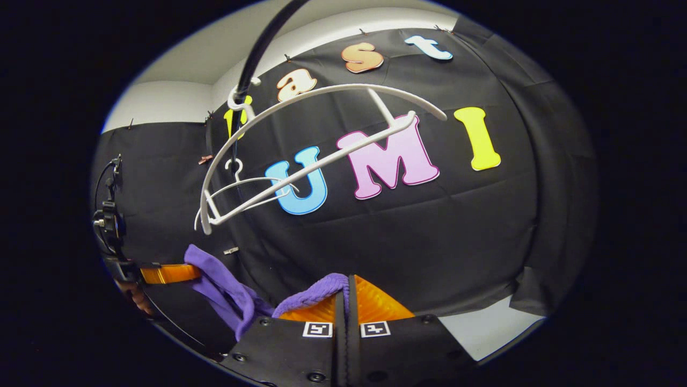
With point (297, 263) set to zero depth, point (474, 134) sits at -35.2 cm.
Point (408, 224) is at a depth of 63.6 cm.
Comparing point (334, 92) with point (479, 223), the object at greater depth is point (334, 92).
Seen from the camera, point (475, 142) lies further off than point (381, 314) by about 42.6 cm.
